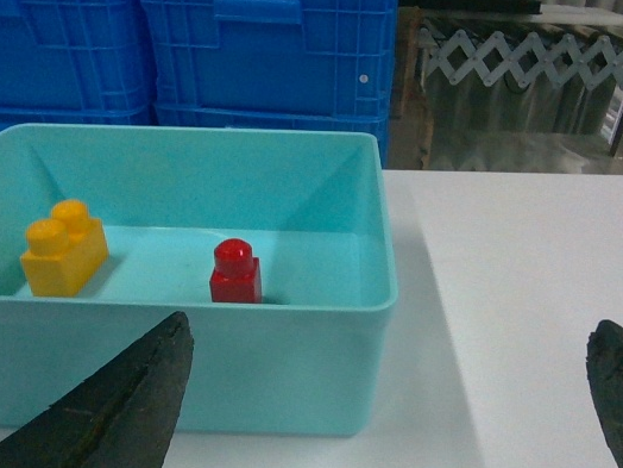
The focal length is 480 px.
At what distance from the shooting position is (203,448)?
265 millimetres

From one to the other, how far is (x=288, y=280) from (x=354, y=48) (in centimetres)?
32.8

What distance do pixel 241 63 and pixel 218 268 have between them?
0.365 meters

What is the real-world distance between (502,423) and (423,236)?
209mm

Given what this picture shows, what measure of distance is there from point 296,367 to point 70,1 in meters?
0.528

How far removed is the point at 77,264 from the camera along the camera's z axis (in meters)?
0.364

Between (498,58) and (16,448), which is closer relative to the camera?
(16,448)

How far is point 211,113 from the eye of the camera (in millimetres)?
633

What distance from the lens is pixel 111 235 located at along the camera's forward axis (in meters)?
0.443

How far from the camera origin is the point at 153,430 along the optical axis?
8.5 cm

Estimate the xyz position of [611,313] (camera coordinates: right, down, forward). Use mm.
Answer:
(237, 64, 362)

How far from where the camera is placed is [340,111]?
614mm

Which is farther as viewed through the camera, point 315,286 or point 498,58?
point 498,58

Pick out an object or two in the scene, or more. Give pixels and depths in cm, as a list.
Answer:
- blue box (315, 370): 23.0 cm
- red block (237, 272): 32.2 cm

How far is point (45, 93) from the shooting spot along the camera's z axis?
0.615 meters

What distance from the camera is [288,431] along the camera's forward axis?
0.267 metres

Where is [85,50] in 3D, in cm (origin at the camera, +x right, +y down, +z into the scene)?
(-26.9, -21.8, 58.2)

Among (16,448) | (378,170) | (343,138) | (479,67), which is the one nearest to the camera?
(16,448)
